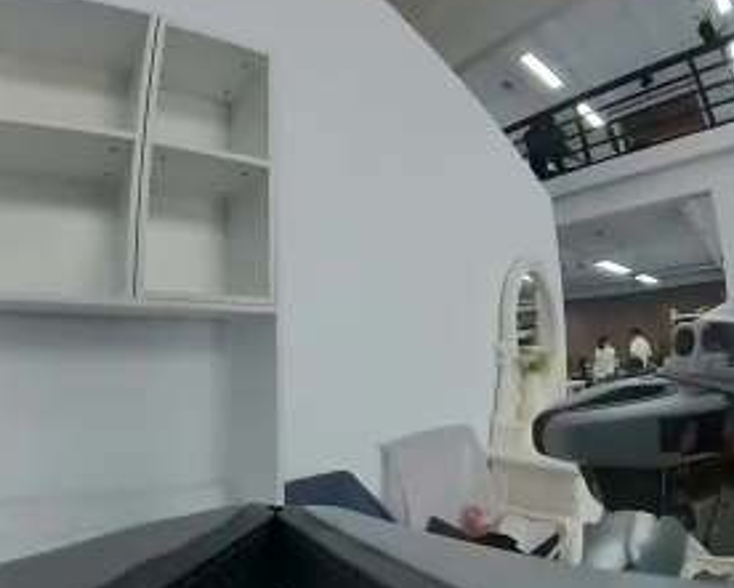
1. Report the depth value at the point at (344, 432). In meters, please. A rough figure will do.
Roughly 1.21 meters from the viewpoint.
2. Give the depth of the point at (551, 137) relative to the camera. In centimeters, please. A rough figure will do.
I'd say 460 centimeters.
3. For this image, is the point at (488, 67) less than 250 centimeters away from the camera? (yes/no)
no
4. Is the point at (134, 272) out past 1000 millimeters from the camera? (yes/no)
no
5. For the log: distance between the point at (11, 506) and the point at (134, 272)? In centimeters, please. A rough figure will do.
approx 61 centimeters
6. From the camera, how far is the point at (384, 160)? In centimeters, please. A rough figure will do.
It's about 147 centimeters away.
